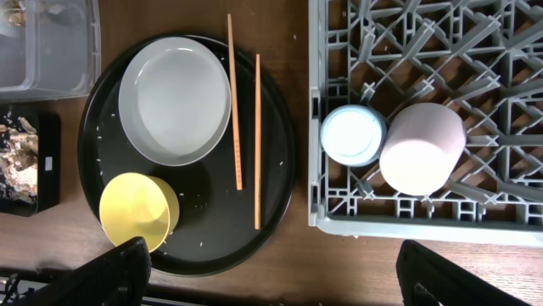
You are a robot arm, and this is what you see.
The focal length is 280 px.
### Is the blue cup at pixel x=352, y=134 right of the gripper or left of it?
right

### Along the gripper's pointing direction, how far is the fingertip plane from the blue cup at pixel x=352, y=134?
17.5 centimetres

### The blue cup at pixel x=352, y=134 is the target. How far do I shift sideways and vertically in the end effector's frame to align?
right 7.9 centimetres, down 2.3 centimetres

